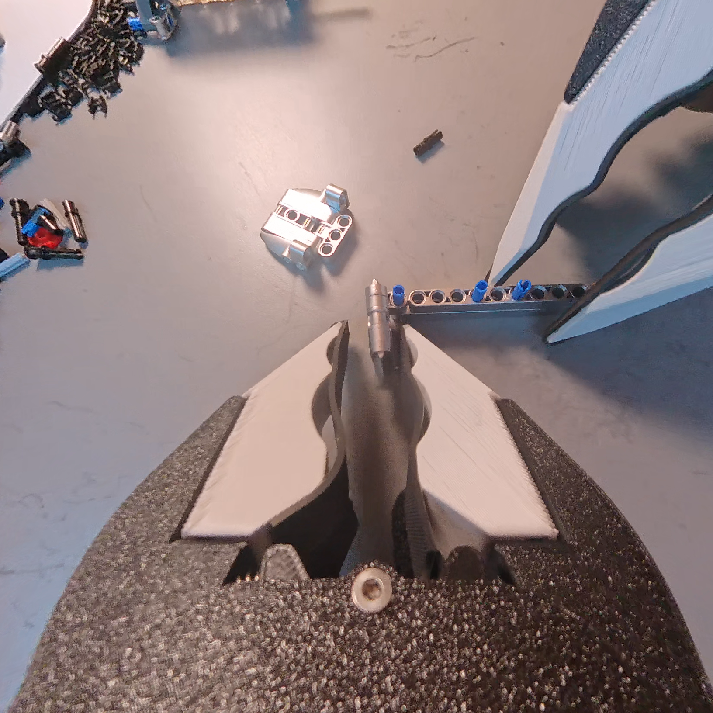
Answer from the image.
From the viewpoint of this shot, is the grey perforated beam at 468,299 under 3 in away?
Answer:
nope
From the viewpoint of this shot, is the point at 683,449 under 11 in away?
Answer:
yep
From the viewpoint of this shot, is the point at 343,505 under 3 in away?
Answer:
nope
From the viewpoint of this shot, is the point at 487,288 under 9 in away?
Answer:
yep
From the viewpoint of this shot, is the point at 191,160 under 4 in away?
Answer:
nope
